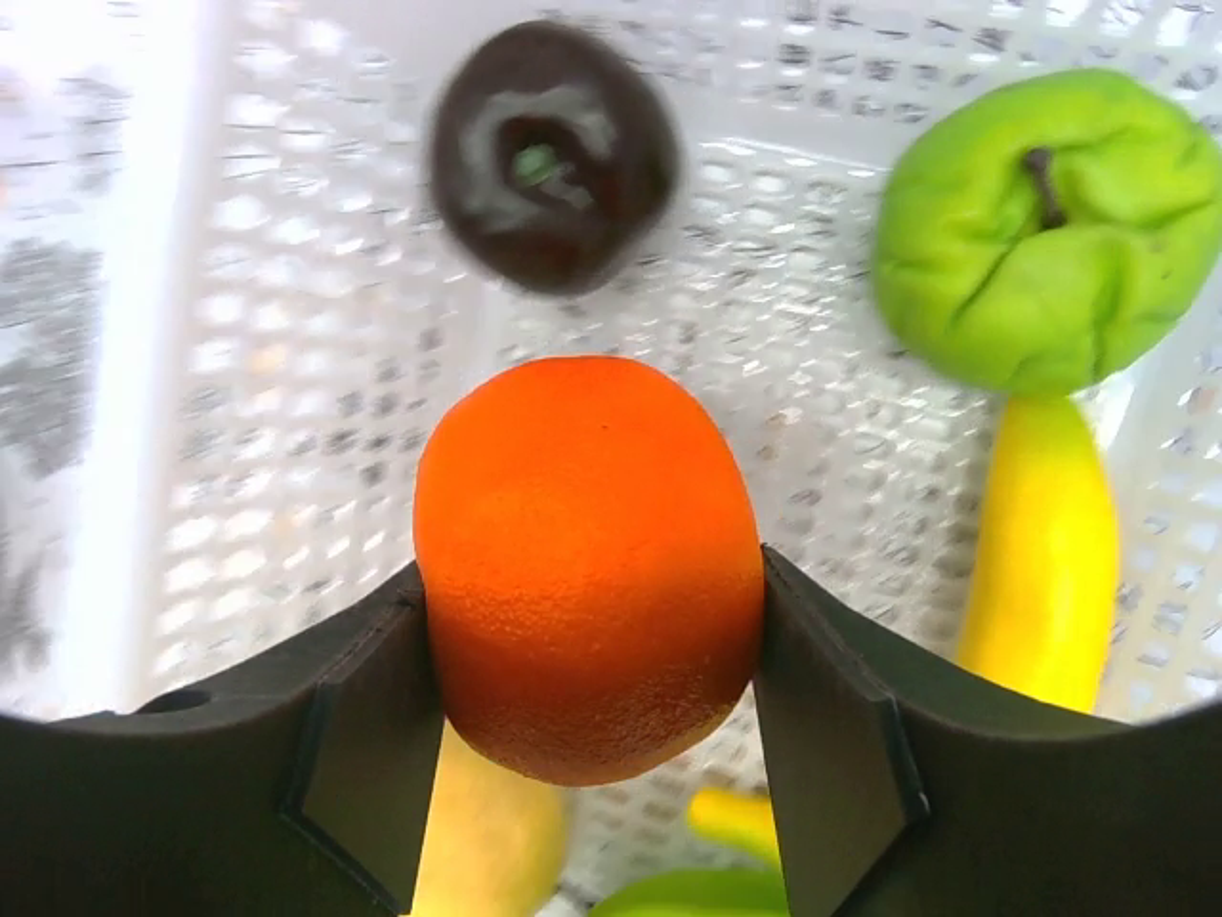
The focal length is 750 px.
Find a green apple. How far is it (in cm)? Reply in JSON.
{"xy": [1051, 220], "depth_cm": 14.3}
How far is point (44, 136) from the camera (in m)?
0.271
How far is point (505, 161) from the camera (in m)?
0.168
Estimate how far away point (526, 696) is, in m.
0.107
